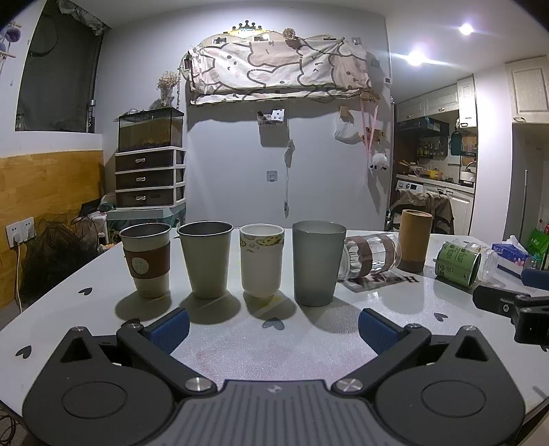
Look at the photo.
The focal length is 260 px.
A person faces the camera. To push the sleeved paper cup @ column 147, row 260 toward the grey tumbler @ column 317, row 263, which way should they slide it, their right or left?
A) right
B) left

B

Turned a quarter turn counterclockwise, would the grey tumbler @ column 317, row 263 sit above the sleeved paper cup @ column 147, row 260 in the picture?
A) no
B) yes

B

